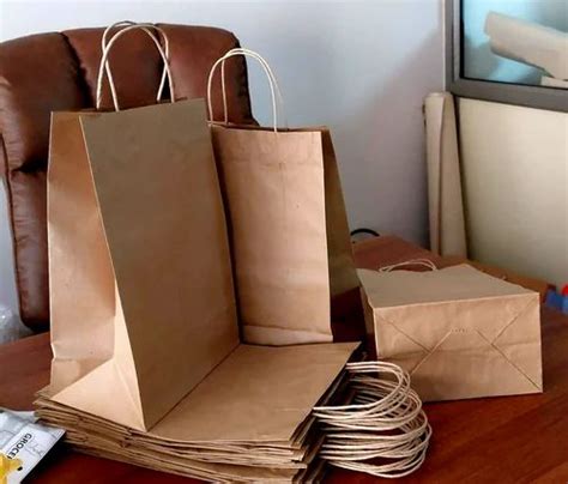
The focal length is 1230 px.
sensor-to-square bottom paper bag near [454, 332] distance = 1.33 m.
est. distance the flat folded paper bag near [255, 395] to the square bottom paper bag near [454, 332] = 0.23 m.
the brown kraft paper bag near [134, 261] range from camera = 1.22 m.
